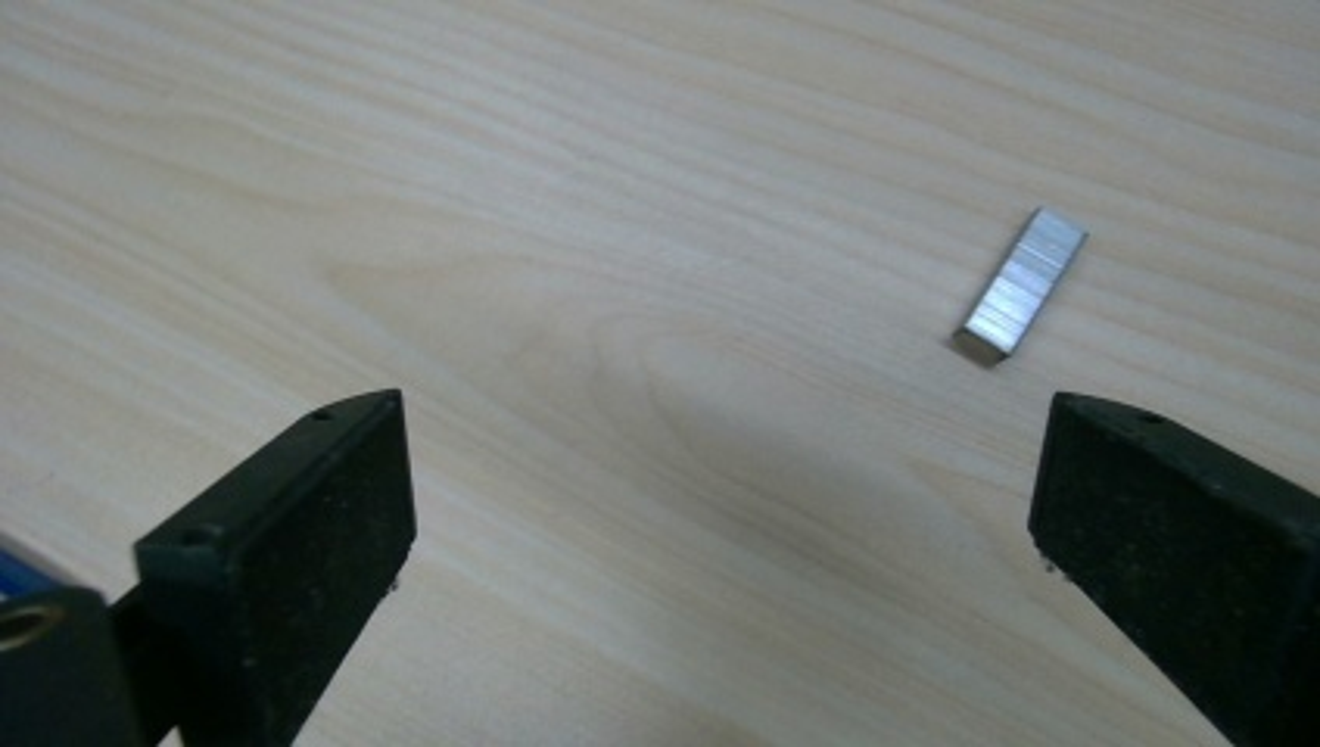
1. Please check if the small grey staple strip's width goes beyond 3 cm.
no
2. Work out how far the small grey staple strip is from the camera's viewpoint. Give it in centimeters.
15.8 cm
